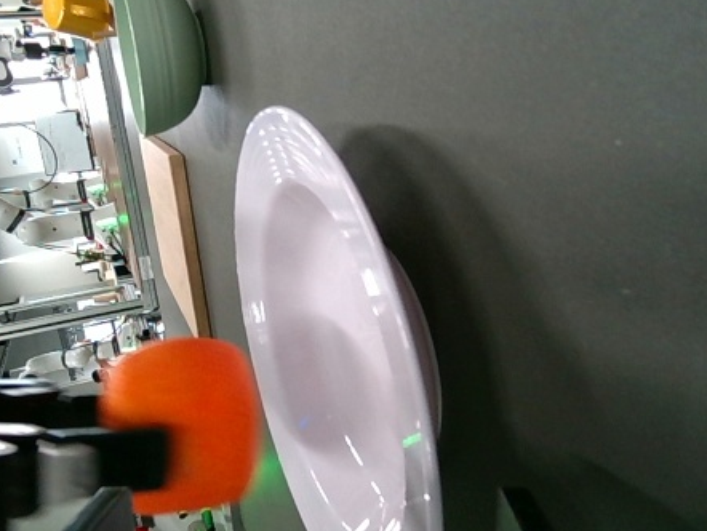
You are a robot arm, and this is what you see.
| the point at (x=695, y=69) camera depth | 119 mm. |
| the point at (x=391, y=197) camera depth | 241 mm. |
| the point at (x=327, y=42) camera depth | 273 mm. |
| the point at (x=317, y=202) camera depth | 256 mm. |
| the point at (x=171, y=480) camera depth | 257 mm. |
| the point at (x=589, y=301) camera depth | 154 mm. |
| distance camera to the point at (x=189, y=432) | 262 mm. |
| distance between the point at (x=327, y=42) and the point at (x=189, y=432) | 179 mm. |
